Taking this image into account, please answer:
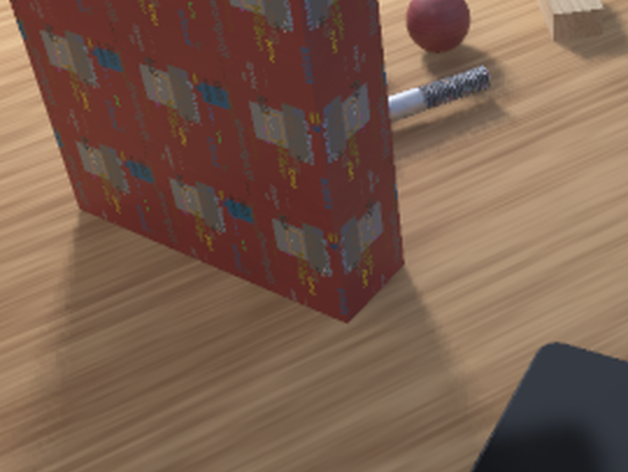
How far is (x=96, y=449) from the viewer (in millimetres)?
553

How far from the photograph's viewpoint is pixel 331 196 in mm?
544

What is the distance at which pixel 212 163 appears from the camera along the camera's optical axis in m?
0.58

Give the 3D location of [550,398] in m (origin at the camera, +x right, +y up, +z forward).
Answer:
(0.108, -0.075, 0.529)

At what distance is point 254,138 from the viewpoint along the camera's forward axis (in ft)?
1.81

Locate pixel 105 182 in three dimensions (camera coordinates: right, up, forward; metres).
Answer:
(-0.114, 0.029, 0.659)

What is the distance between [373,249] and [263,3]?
5.96 inches

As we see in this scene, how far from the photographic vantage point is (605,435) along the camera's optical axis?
1.667 feet

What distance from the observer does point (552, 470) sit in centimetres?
49.8

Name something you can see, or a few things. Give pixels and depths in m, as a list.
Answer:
- ball (438, 19): 0.752 m
- block (568, 3): 0.772 m

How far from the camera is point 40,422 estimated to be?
571 millimetres

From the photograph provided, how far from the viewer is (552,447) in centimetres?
50.7
